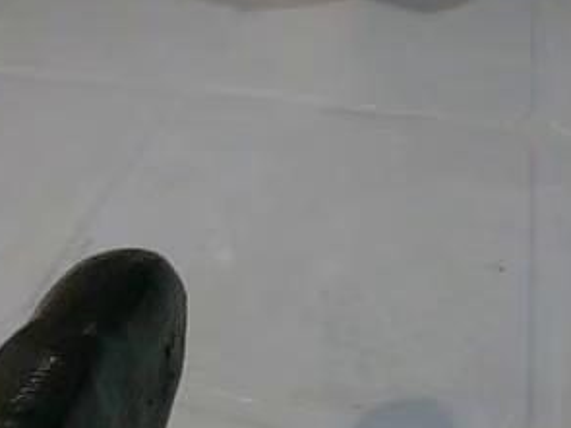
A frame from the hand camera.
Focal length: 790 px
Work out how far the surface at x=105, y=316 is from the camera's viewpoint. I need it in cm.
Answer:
Approximately 8.3 cm
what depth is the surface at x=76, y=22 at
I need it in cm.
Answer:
Approximately 31.6 cm
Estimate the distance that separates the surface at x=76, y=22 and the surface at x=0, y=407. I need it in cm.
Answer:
Approximately 26.9 cm
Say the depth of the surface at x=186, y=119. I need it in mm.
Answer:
Approximately 245 mm
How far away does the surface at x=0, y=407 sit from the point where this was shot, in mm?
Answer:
Approximately 68 mm
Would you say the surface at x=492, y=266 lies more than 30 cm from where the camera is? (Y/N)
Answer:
N
